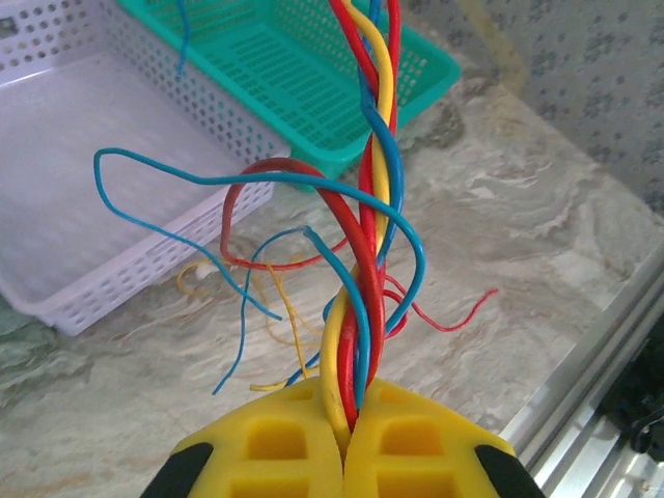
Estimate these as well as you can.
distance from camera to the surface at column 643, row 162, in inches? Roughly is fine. 25 inches.
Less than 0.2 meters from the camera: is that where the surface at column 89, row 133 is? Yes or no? No.
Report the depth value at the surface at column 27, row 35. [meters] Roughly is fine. 0.44 meters.
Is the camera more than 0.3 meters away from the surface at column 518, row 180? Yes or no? Yes.
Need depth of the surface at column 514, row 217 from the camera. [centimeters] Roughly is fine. 53 centimeters.
